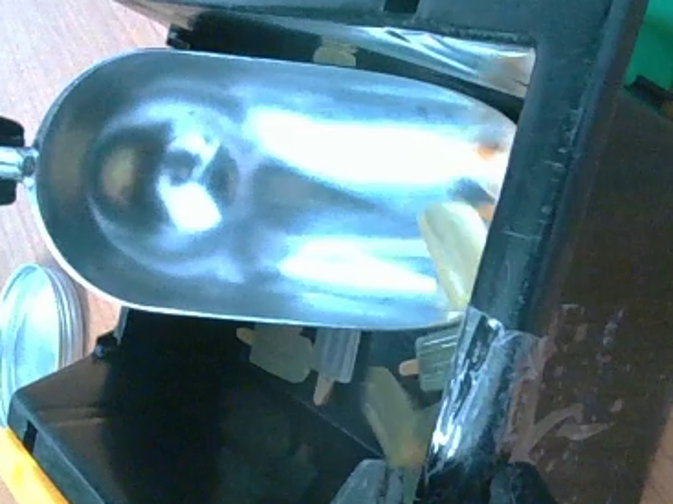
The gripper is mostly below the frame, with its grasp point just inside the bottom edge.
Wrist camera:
Calculate the tool-frame translation, excluding approach, that aligns the gripper with the silver scoop.
Answer: 5.7 centimeters left / 1.4 centimeters up
Which way is the lid from the gripper, left or right?
Answer: left
how far do the fingers have to go forward to get to the silver scoop
Answer: approximately 8.3 centimeters
